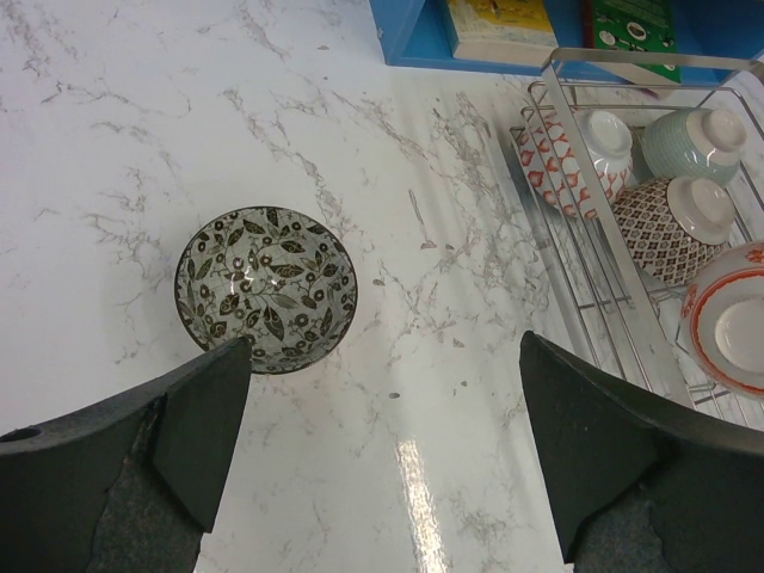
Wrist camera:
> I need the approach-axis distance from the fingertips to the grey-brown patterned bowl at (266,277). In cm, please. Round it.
Measured along the approach axis, the fingertips are short of the grey-brown patterned bowl at (266,277) by 15 cm.
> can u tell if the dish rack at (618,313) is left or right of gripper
Horizontally, the dish rack at (618,313) is offset from the gripper to the right.
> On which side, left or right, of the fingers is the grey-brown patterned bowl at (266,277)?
To reach the grey-brown patterned bowl at (266,277), the hand has to go left.
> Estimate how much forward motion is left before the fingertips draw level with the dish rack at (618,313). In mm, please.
The forward offset of the dish rack at (618,313) from the gripper's fingertips along the gripper's pointing direction is 195 mm.
